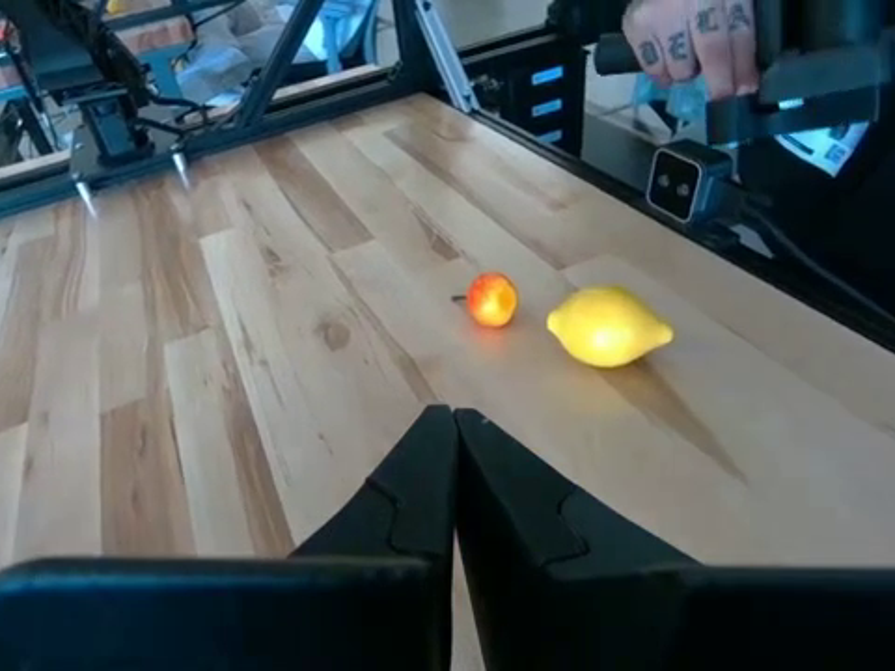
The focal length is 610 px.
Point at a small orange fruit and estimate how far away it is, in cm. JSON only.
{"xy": [493, 299], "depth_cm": 36.7}
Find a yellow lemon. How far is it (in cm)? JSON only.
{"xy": [605, 325], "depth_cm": 31.7}
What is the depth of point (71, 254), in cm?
56.1
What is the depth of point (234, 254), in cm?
51.0
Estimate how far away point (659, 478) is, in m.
0.278
